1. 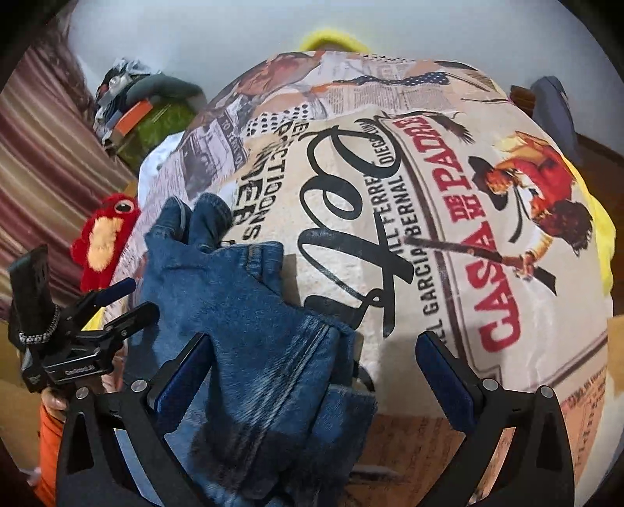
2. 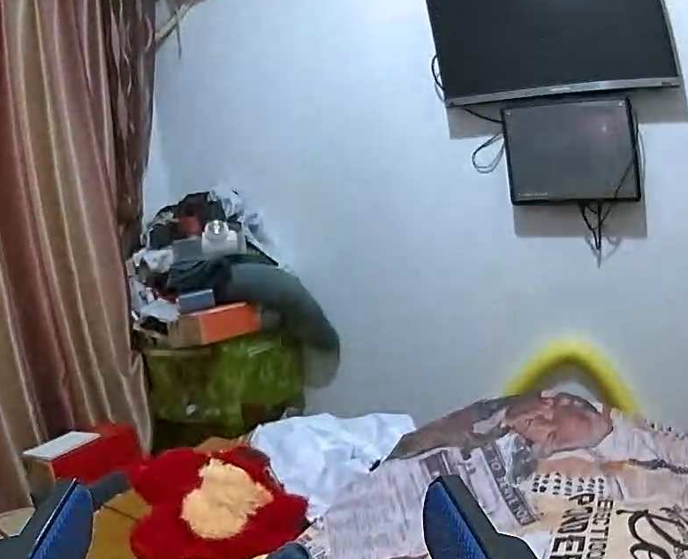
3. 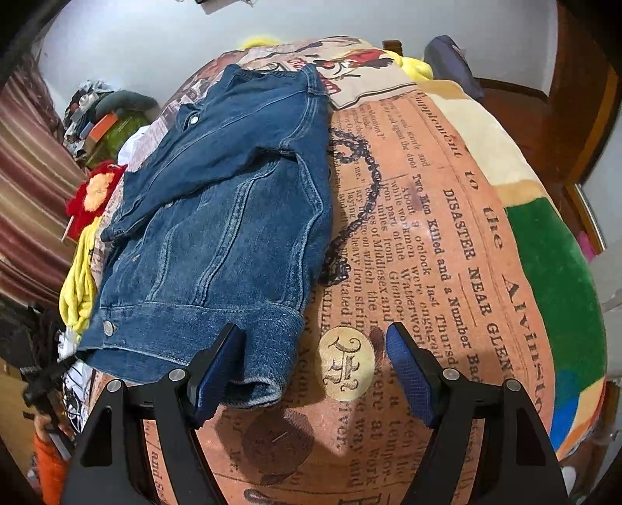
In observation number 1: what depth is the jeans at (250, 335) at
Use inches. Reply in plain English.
Roughly 4.8 in.

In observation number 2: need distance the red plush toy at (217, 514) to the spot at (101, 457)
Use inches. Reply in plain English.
Around 24.3 in.

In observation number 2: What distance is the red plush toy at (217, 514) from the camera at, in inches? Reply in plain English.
About 29.7 in from the camera.

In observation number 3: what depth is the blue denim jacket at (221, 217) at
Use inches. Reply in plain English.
That's 7.6 in.

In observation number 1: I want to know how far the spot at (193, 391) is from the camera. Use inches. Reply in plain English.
Its depth is about 3.2 in.

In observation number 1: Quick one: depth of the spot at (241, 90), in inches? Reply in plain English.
Close to 16.3 in.

